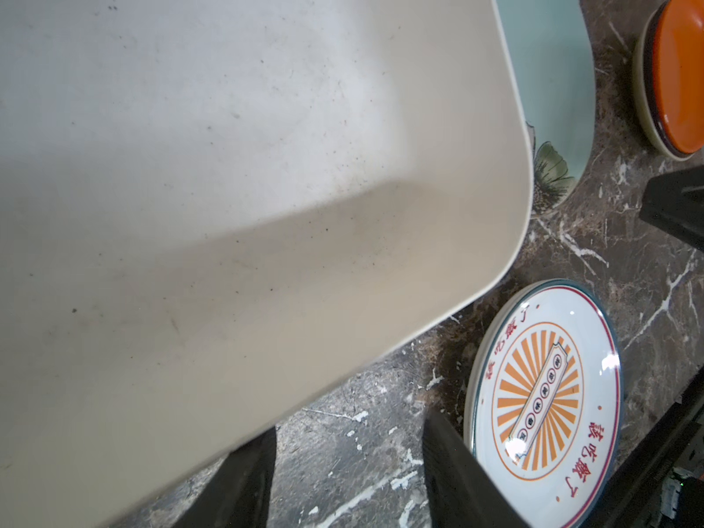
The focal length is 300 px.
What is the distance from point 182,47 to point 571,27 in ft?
0.956

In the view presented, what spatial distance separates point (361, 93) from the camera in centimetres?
17.7

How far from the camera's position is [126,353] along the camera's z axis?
0.414ft

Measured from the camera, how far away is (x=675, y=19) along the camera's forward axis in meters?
0.298

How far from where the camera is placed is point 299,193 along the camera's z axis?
16.0 cm

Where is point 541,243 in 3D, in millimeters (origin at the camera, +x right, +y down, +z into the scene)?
(161, -16, 254)

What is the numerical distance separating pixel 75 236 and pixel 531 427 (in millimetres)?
299

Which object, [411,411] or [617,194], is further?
[617,194]

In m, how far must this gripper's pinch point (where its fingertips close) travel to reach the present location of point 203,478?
0.096

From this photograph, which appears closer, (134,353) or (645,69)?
(134,353)

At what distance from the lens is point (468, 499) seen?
0.204 feet

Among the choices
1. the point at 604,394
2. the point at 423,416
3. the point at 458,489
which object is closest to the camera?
the point at 458,489

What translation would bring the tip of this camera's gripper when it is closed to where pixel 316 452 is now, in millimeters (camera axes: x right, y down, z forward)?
(-18, 48, 72)

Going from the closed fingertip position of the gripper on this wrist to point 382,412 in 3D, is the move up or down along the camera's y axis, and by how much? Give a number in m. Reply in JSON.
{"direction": "down", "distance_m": 0.035}

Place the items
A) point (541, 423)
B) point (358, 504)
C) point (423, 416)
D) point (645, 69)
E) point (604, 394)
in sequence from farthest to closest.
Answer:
point (645, 69), point (604, 394), point (541, 423), point (423, 416), point (358, 504)

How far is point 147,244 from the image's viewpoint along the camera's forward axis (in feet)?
0.427

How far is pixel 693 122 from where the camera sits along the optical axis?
33.0 centimetres

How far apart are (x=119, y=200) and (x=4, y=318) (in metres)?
0.057

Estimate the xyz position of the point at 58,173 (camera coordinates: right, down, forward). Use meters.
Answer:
(-0.118, -0.034, 0.118)

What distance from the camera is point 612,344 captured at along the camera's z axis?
0.838 feet

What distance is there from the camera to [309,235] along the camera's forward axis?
162mm

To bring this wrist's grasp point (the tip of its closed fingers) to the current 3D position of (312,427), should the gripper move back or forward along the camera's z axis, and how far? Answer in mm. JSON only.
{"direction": "forward", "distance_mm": 71}

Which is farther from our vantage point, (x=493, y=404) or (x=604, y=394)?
(x=604, y=394)

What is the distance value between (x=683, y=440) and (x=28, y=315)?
590 mm

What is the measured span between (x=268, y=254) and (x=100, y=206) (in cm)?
7.1

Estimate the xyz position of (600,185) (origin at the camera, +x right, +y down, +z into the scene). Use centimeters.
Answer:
(24.5, -7.3, 29.3)
